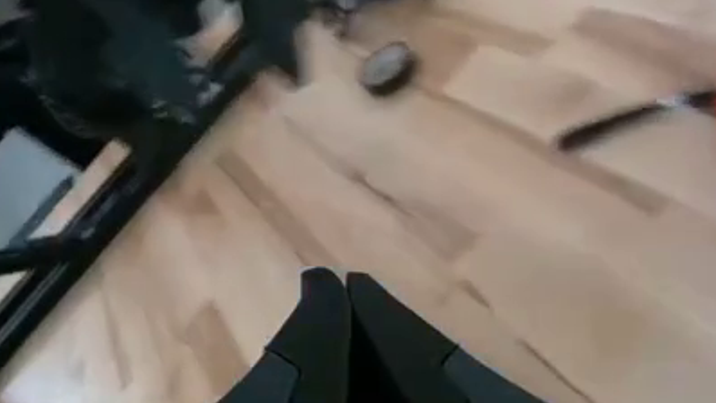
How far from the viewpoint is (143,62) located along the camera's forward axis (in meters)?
0.165

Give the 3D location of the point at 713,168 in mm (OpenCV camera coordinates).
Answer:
(157, -15, 278)

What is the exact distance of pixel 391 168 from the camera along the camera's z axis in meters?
0.398

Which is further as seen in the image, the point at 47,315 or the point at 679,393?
the point at 47,315

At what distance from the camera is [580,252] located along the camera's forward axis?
292mm

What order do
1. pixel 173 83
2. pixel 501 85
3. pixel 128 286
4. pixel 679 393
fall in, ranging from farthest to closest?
pixel 128 286 > pixel 501 85 > pixel 679 393 > pixel 173 83

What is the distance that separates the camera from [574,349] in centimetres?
26.9

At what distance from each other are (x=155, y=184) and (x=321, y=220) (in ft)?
0.819

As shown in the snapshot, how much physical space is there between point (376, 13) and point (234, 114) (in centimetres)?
16.8

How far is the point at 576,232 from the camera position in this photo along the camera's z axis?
29.9cm

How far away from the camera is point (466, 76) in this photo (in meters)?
0.403

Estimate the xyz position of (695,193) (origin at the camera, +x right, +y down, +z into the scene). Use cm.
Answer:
(14.9, -0.4, 27.7)

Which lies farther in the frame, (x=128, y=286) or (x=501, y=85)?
(x=128, y=286)

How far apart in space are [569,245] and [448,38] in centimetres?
20.1

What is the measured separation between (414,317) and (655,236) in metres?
0.226

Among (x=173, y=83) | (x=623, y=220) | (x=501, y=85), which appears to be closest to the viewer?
(x=173, y=83)

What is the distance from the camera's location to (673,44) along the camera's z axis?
1.065ft

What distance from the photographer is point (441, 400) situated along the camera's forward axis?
6.3cm

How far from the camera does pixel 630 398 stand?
0.247 metres

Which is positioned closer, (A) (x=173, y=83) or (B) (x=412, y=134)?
(A) (x=173, y=83)

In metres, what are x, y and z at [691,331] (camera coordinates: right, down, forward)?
(0.132, 0.052, 0.248)

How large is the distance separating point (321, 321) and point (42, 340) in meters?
0.580

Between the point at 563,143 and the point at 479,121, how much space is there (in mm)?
60
